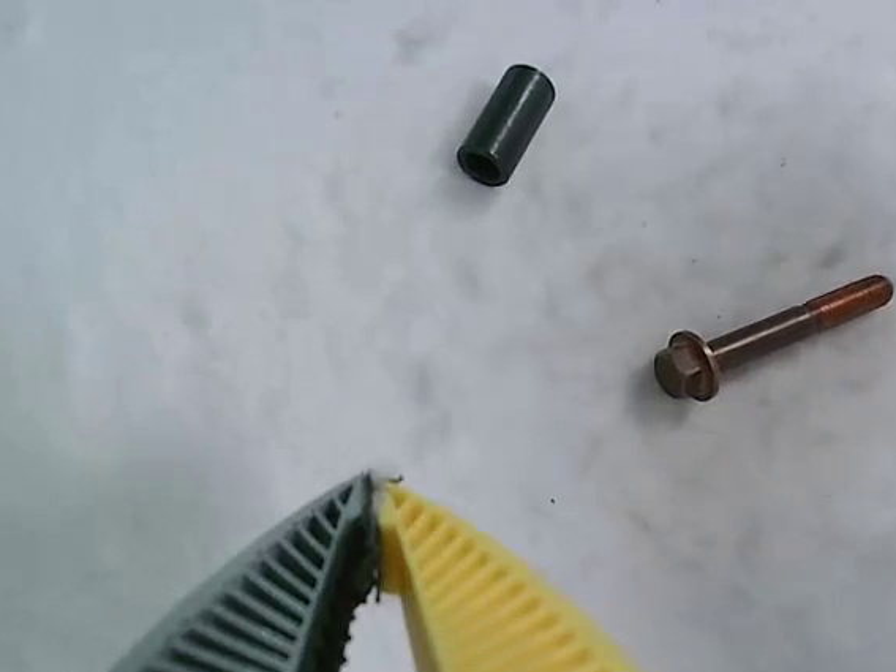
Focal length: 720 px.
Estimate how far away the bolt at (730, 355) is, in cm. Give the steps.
Real size ≈ 5.6 cm
Opposite edges: (657, 377), (855, 318)
Apparent size = √((855 − 657)² + (377 − 318)²) = 207 px
Distance from the camera = focal length × real size / apparent size = 720 × 5.6 / 207 = 19.5 cm
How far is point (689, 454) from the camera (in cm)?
19.0
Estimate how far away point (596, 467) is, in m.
0.189
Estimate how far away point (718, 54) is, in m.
0.217
